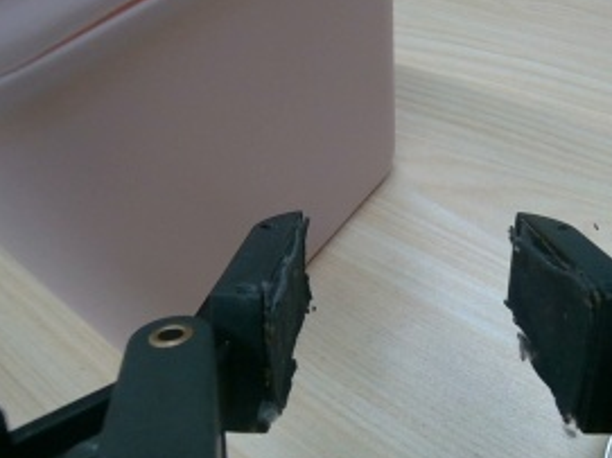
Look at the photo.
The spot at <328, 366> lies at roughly 180 mm from the camera.
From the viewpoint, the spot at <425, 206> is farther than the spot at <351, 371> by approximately 43 mm.
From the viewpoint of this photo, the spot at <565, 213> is 204 mm away.
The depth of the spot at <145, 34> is 107 mm.
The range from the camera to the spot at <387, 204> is 225 mm.
